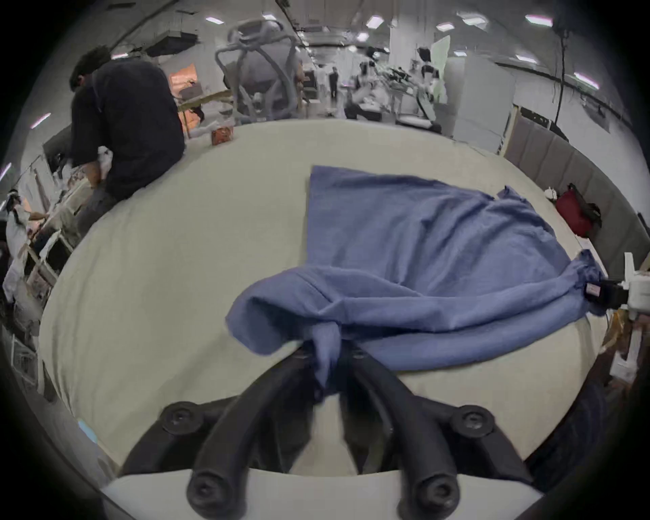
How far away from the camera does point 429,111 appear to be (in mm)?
1855

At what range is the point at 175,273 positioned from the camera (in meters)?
0.203

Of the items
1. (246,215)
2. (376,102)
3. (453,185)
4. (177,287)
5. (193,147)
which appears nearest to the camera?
(177,287)

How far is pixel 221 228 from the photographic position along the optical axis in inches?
9.96

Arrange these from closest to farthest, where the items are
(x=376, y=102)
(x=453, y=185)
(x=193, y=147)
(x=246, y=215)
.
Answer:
(x=246, y=215)
(x=453, y=185)
(x=193, y=147)
(x=376, y=102)

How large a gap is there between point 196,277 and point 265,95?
116.7cm

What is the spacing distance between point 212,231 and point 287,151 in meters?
0.315

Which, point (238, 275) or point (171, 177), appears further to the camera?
point (171, 177)

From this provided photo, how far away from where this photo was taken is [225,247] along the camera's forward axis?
230 millimetres

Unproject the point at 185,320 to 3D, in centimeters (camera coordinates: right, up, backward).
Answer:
(-15.3, -6.5, -16.7)

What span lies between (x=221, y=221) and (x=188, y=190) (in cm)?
19.2

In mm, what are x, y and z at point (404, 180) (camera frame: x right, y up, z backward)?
(148, 149, -320)

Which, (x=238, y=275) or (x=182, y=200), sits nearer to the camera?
(x=238, y=275)

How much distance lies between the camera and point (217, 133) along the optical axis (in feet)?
1.776

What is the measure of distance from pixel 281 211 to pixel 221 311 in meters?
0.165

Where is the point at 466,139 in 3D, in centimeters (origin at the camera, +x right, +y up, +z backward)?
(210.8, 181.5, -200.2)

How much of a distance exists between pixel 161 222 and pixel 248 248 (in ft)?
0.736

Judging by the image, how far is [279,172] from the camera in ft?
1.190

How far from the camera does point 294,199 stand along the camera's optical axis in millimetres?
293

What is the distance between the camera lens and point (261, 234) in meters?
0.244

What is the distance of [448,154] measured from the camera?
53.2cm

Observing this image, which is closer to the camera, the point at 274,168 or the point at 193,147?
the point at 274,168

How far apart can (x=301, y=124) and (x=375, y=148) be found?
422 mm
